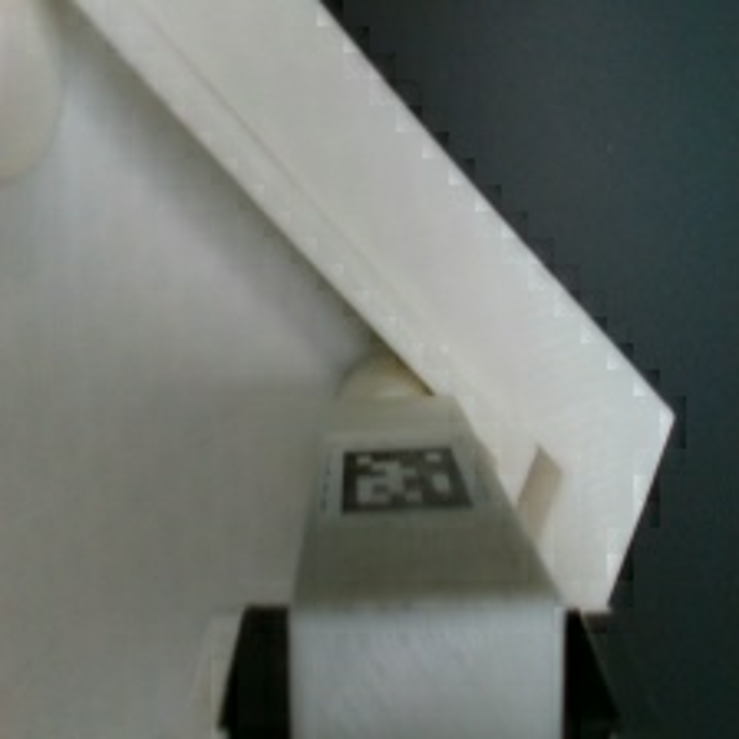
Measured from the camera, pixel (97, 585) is 14.7 cm away.
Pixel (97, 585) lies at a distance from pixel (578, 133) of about 15.2 cm.
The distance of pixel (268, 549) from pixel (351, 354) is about 3.9 cm.
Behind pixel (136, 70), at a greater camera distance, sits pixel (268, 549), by 3.8 cm.
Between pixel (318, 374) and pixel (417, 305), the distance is 3.7 cm.
